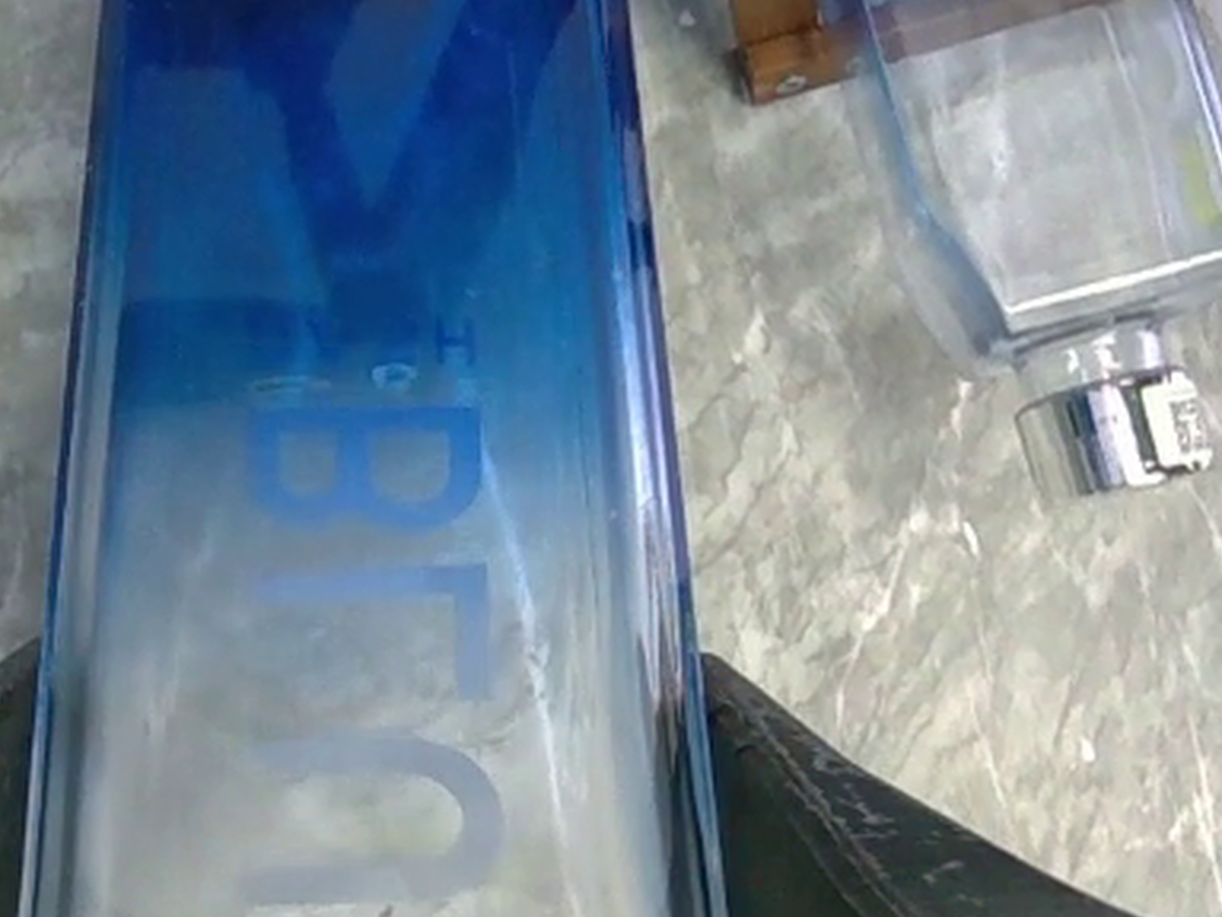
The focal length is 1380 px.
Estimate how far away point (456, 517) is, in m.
0.13
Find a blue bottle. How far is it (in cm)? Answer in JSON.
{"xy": [367, 224], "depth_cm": 13.9}
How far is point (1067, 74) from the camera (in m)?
0.27
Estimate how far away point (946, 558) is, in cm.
35.6
